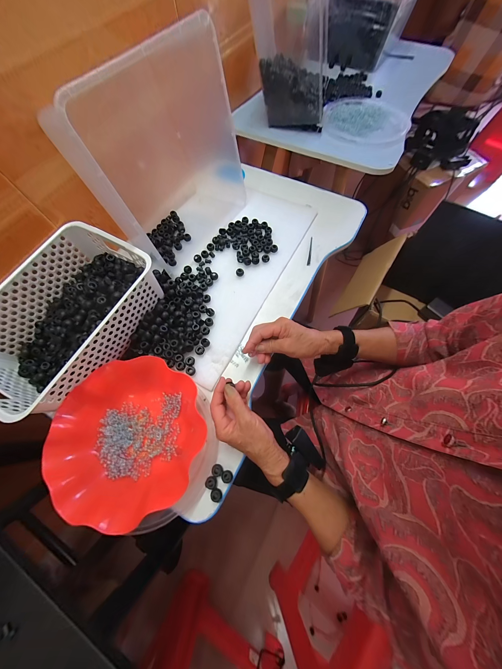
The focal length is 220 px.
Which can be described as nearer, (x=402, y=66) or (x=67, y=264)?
(x=67, y=264)

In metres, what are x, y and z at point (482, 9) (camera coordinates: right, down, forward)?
(1.077, -1.514, 1.026)

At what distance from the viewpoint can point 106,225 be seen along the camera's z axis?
0.48 m

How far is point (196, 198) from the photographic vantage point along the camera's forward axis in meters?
0.60

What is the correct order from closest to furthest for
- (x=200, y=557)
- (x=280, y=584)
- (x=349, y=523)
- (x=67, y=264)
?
1. (x=349, y=523)
2. (x=67, y=264)
3. (x=280, y=584)
4. (x=200, y=557)

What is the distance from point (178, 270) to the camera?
1.673 ft

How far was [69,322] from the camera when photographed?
36.8 cm

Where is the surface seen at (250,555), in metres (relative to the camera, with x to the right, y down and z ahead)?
(-0.002, 0.963, 0.958)

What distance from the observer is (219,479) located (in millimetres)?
357

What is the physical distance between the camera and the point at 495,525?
0.512 feet

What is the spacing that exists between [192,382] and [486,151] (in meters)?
2.29

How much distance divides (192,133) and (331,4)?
2.296 feet

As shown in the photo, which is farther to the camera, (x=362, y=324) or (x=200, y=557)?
(x=200, y=557)

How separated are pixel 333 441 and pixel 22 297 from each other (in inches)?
24.10

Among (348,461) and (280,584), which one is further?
(280,584)

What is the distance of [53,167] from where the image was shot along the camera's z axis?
1.230 feet

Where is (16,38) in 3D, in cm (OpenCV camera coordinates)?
(-29.7, -37.5, 27.9)

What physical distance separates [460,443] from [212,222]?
1.969 ft

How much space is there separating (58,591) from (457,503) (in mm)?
532

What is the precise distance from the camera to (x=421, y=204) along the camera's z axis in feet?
3.31

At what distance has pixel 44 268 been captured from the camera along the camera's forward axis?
40.9 cm

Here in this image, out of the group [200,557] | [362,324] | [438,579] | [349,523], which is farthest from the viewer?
[200,557]

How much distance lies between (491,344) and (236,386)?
0.32 m
